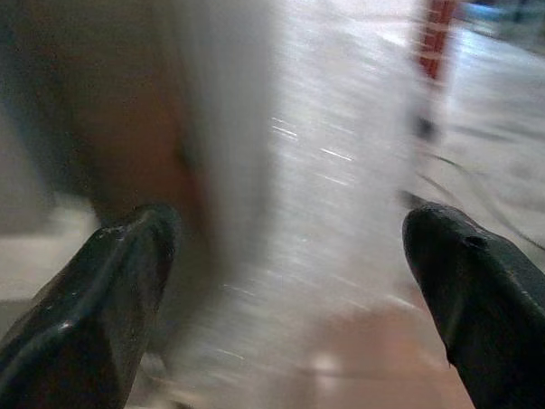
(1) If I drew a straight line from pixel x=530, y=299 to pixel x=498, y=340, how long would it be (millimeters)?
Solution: Roughly 10 millimeters
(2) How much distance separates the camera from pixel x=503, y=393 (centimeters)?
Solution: Roughly 6.5 centimeters
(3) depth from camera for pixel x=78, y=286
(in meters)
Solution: Roughly 0.061 meters
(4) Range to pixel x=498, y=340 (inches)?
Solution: Roughly 2.6 inches
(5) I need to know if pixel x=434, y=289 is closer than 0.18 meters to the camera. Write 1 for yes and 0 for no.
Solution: 1
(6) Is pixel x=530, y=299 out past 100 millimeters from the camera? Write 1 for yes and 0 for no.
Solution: 0
